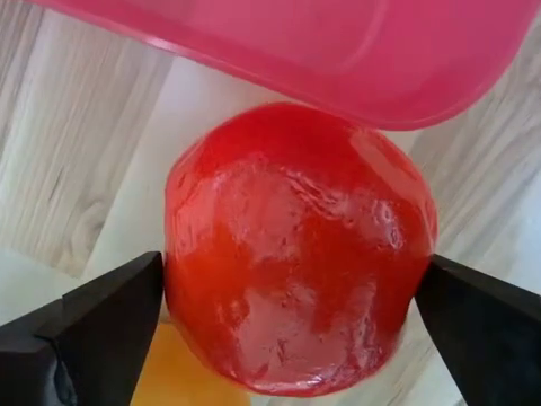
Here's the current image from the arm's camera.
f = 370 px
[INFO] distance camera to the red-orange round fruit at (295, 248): 8.2 cm.
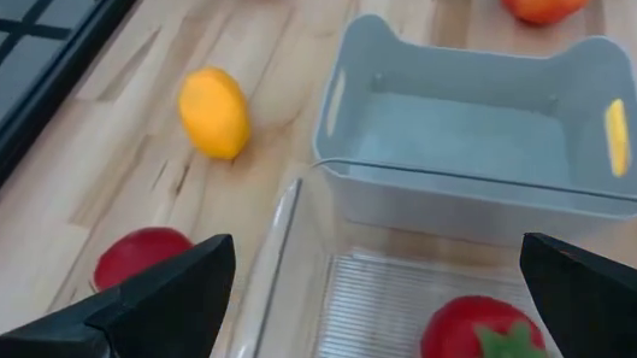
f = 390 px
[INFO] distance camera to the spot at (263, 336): 16.7 cm.
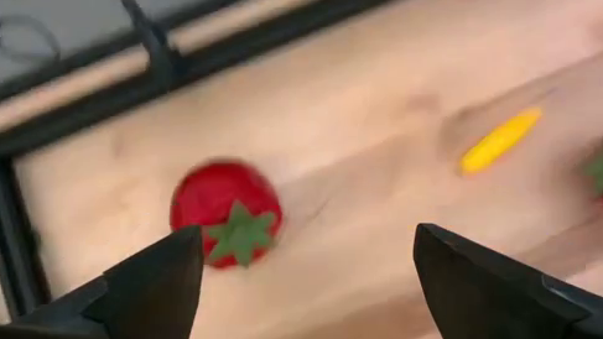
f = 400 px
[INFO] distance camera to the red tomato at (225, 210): 22.3 cm.
